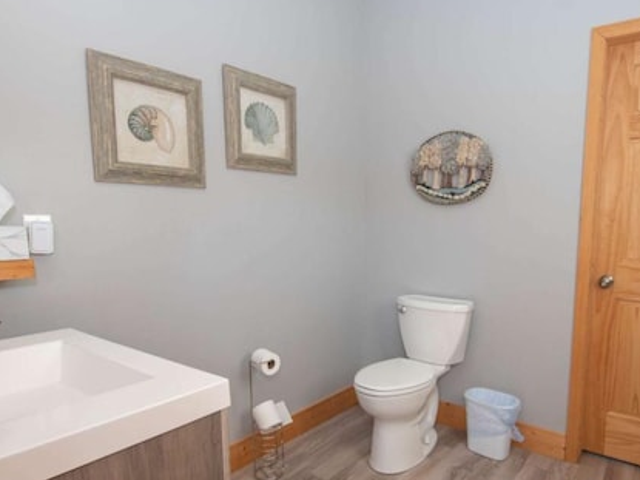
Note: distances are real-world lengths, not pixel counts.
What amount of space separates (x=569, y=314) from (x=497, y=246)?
1.56 ft

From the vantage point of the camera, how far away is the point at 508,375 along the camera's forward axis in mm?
2201

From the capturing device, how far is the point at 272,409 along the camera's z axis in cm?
208

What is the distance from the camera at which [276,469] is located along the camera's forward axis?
2.07 metres

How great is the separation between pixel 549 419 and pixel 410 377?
77cm

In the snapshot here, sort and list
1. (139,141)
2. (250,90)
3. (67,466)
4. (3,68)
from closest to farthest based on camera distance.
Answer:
(67,466)
(3,68)
(139,141)
(250,90)

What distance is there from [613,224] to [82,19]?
2269 millimetres

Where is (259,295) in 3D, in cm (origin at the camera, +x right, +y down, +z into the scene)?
(-28, 27, 217)

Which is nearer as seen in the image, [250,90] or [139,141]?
[139,141]

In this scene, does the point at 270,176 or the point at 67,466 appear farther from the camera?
the point at 270,176

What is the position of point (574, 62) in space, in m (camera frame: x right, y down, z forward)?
(1.16, -0.80, 1.95)

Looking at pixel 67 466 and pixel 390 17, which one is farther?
pixel 390 17

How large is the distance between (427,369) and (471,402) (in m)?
0.29

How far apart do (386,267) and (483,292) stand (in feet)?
2.02

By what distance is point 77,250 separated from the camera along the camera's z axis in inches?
63.5

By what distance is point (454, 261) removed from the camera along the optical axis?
7.77ft

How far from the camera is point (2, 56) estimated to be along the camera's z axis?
1.46m

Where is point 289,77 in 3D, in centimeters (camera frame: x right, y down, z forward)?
(-14, -79, 227)

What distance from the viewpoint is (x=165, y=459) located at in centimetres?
88

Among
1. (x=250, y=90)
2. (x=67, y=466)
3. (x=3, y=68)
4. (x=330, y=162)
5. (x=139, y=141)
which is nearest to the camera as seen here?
(x=67, y=466)

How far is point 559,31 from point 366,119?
1105mm

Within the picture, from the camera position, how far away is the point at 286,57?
7.39 ft

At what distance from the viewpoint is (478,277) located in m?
2.28
